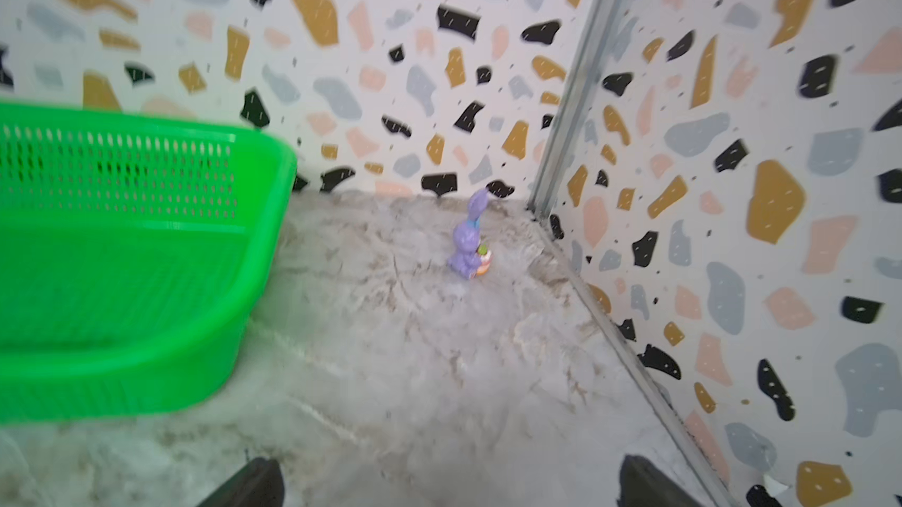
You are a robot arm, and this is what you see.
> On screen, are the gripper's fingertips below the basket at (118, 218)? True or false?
true
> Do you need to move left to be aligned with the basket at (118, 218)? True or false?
true
